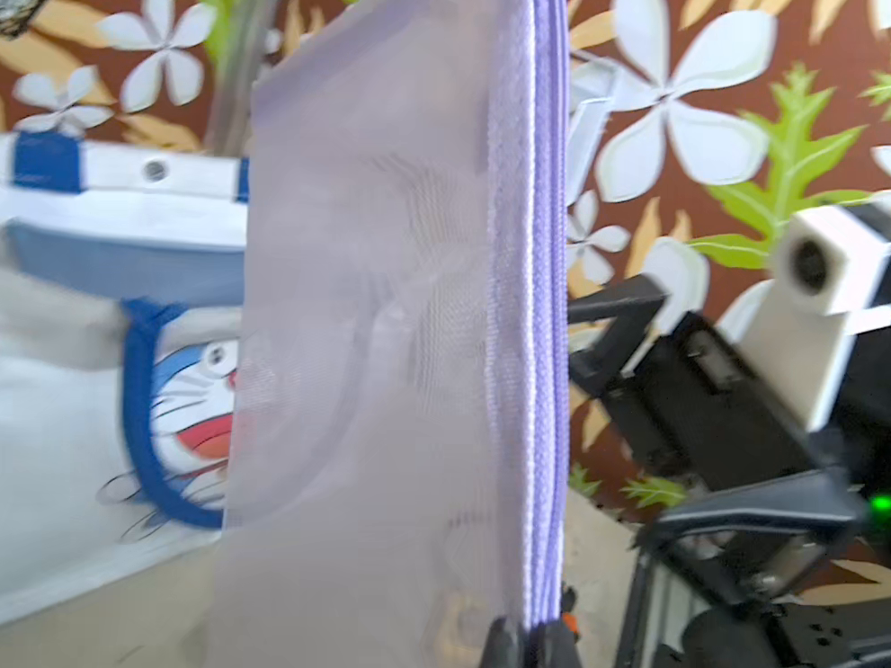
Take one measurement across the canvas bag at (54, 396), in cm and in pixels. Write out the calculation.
Actual size ≈ 28.1 cm
Edge pixels: (46, 133), (61, 600)
Apparent size = √((61 - 46)² + (600 - 133)²) = 467 px
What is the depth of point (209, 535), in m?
0.466
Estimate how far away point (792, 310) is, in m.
0.249
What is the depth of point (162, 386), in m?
0.374
